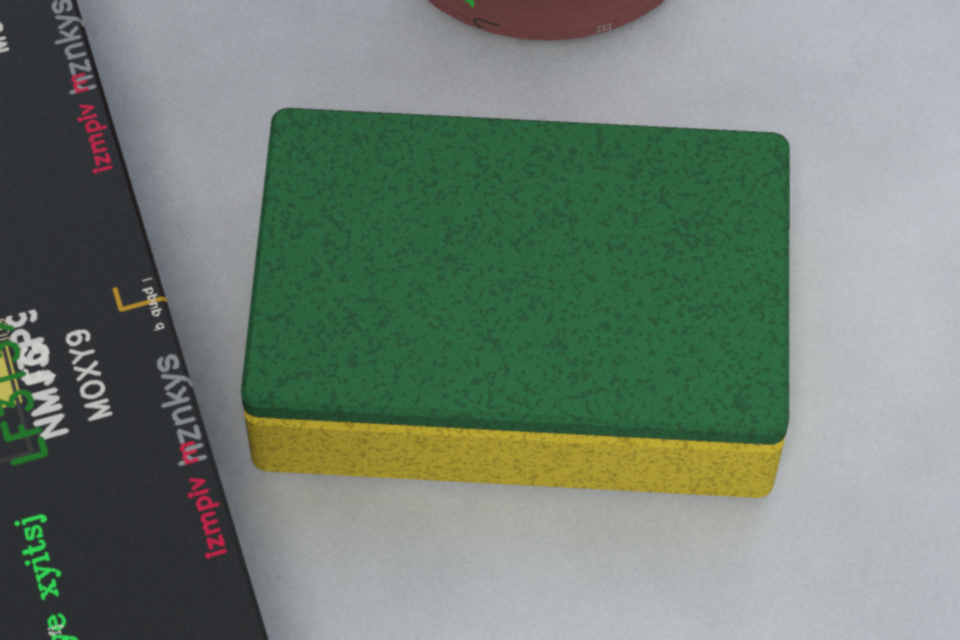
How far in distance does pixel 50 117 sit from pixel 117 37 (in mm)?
82

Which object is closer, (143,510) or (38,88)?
(143,510)

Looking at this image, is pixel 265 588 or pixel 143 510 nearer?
pixel 143 510

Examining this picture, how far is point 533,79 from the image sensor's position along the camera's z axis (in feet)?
1.711

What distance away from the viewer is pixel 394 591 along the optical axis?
470mm

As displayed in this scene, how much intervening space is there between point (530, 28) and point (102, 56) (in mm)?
85

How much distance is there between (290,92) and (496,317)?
82 mm

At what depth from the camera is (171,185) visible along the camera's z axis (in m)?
0.510

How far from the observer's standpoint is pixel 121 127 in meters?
0.516

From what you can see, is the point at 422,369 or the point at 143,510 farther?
the point at 422,369

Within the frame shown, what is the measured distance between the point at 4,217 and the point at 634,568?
127 millimetres

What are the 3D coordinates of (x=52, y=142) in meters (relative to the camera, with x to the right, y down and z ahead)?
(-0.071, -0.030, 0.444)

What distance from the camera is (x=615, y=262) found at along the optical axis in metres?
0.469

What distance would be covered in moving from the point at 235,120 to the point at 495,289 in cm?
7.9

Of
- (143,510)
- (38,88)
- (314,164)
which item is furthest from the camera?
(314,164)

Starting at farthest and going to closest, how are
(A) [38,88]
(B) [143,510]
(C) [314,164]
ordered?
(C) [314,164] > (A) [38,88] > (B) [143,510]

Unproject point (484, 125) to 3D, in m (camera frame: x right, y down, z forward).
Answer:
(0.001, -0.035, 0.482)

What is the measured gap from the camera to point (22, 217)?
43.7 centimetres

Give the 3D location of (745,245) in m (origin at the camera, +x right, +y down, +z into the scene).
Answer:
(0.047, -0.013, 0.471)

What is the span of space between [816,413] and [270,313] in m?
0.103

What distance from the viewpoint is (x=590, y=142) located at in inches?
18.92

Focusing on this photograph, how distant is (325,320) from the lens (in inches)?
18.22

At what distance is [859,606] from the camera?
46.9cm
